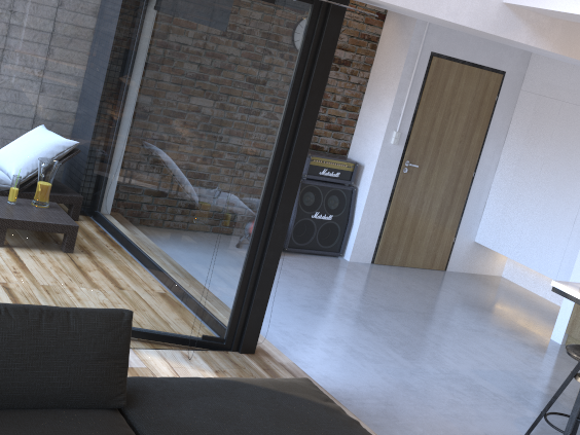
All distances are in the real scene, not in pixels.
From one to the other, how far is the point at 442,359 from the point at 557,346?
5.42 ft

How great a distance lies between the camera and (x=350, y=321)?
22.9 feet

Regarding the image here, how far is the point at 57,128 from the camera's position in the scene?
4.63 meters

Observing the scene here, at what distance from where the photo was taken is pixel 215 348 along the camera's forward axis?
16.9ft

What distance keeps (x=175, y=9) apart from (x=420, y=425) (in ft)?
9.00

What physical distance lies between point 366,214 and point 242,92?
4.11m

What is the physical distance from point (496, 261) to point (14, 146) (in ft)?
21.2

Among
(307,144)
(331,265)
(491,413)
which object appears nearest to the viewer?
(307,144)

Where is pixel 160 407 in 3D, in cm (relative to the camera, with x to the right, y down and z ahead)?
(-48, 70, 340)

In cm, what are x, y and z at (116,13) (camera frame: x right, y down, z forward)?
(-87, -103, 455)

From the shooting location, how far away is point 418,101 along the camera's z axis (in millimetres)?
8650

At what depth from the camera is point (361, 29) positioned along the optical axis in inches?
340

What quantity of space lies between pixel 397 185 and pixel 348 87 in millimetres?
1057

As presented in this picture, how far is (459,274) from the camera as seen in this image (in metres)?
9.55

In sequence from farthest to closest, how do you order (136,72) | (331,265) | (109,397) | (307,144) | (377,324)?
(331,265) > (377,324) > (307,144) > (136,72) > (109,397)

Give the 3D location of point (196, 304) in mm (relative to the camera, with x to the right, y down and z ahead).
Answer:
(-516, 484, 5072)

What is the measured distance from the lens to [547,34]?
4.91 meters

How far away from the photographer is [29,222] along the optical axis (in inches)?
186

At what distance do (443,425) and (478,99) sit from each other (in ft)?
14.4

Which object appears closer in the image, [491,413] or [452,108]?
[491,413]

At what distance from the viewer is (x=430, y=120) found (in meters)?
8.79

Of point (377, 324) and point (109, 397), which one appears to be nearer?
point (109, 397)
